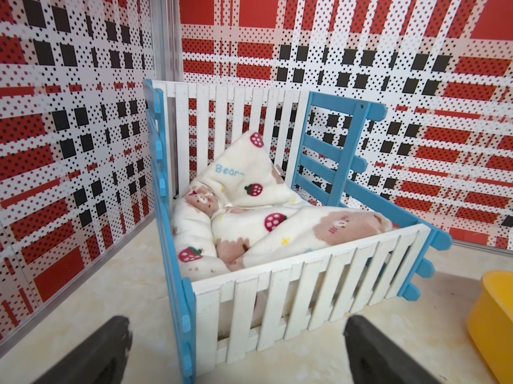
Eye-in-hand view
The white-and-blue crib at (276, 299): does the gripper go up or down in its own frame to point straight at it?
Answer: In gripper coordinates, the vertical direction toward the white-and-blue crib at (276, 299) is down.
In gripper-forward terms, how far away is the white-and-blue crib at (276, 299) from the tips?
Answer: Around 7.9 centimeters to go.
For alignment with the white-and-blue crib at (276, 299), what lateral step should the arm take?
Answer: Roughly 3.7 centimeters right for the white-and-blue crib at (276, 299).
